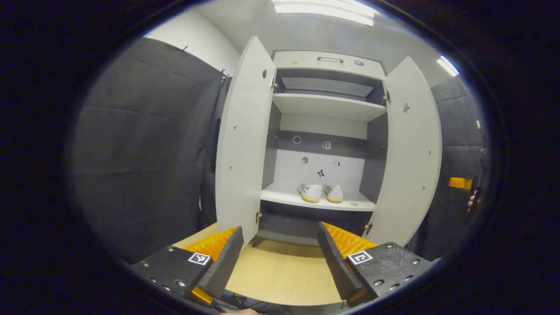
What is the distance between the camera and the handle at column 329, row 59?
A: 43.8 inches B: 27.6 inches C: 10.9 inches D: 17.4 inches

D: 17.4 inches

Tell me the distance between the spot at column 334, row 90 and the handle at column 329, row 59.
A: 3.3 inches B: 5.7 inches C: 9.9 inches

C: 9.9 inches

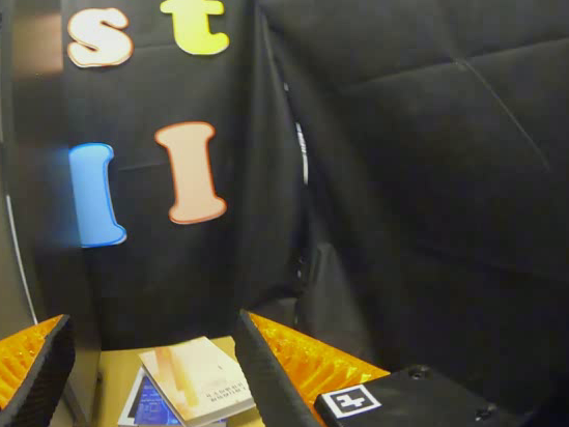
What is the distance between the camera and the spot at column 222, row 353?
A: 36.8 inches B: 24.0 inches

B: 24.0 inches

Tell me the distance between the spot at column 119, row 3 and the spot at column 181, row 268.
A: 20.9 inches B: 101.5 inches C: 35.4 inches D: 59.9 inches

C: 35.4 inches

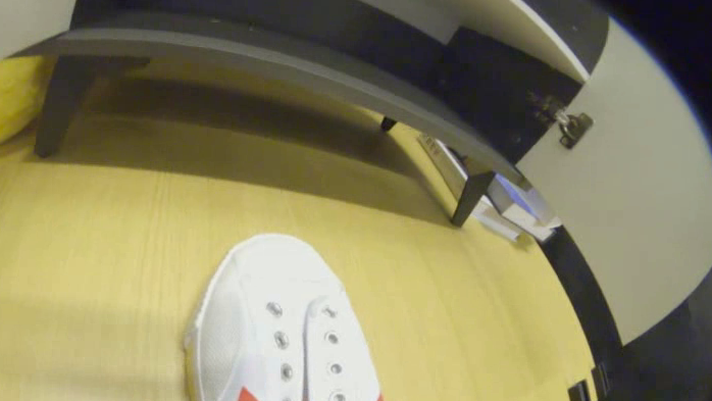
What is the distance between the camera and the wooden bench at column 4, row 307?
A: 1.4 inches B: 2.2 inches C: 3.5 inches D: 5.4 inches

C: 3.5 inches

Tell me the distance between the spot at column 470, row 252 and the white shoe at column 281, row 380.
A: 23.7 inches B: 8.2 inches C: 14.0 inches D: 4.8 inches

C: 14.0 inches

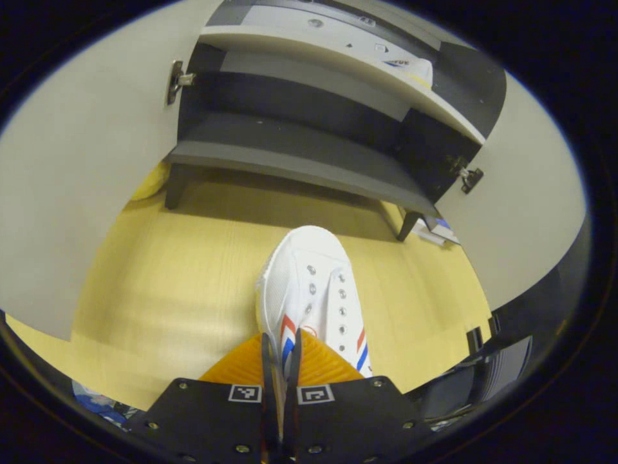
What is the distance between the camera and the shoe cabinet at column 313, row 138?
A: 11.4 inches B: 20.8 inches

A: 11.4 inches

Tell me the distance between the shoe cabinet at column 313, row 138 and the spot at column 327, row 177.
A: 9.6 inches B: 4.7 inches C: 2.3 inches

B: 4.7 inches

